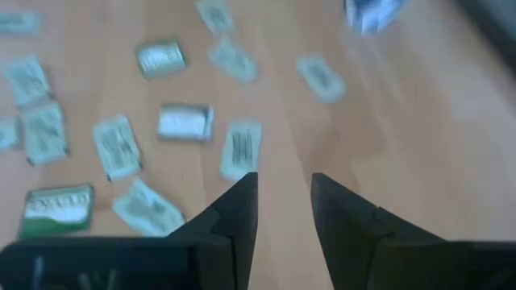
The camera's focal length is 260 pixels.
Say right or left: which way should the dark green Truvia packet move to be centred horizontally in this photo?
right
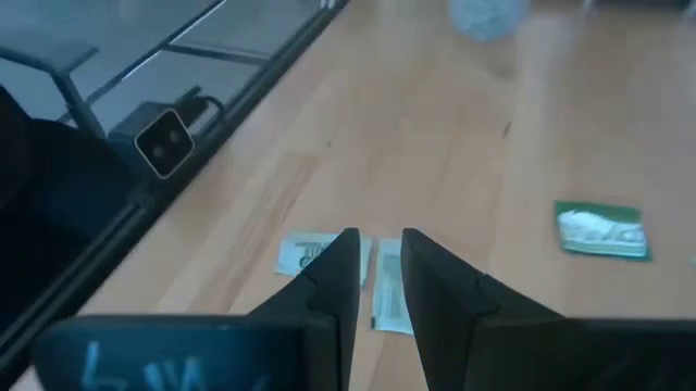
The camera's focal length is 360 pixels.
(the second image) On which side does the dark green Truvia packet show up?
right
